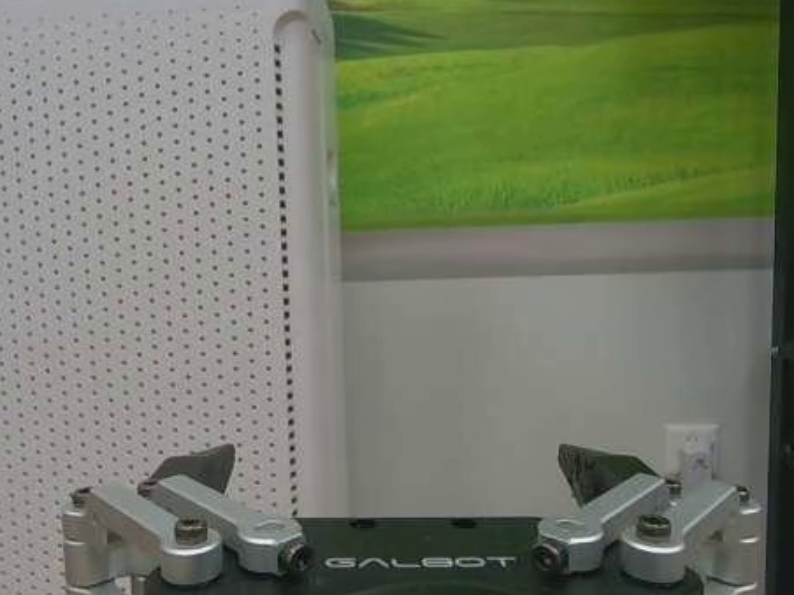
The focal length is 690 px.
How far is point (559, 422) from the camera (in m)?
1.167
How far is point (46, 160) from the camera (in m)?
0.705
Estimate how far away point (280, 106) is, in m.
0.684
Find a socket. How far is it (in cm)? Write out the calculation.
Position in the image: (689, 443)
Opposite edges: (666, 456), (717, 456)
Apparent span = 717 − 666 = 51 px
Actual span ≈ 7.9 cm
Depth = focal length × actual span / apparent span = 690 × 7.9 / 51 = 106.9 cm
